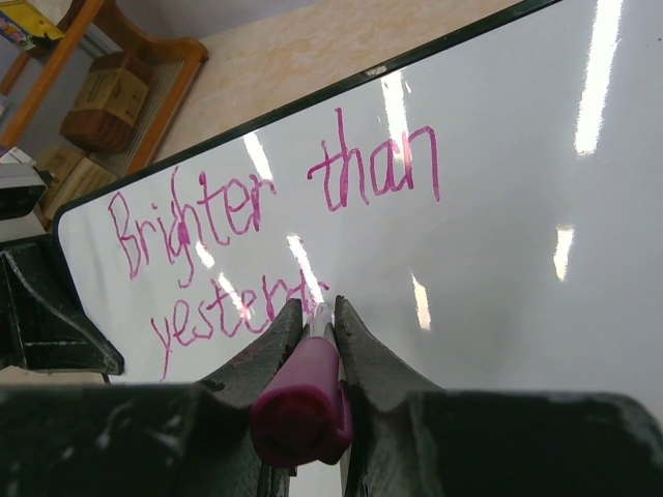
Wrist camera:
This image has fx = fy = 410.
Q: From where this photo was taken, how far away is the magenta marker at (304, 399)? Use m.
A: The camera is 0.065 meters from the magenta marker at (304, 399).
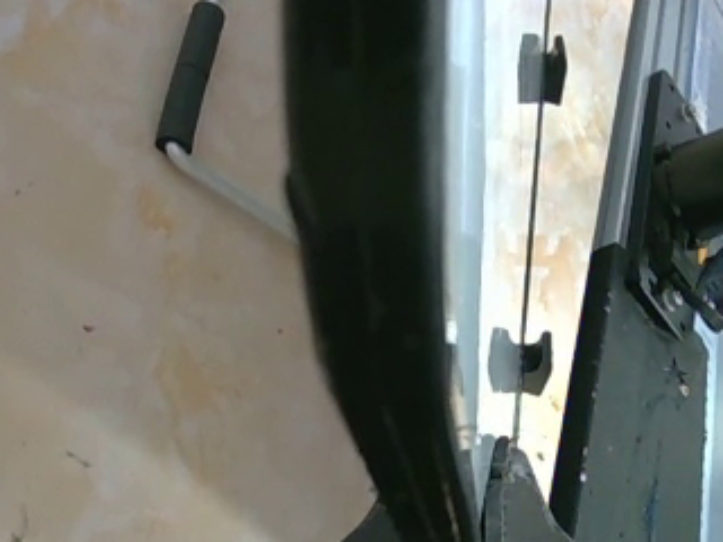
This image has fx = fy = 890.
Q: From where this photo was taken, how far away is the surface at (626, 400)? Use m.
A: The camera is 0.434 meters from the surface at (626, 400).
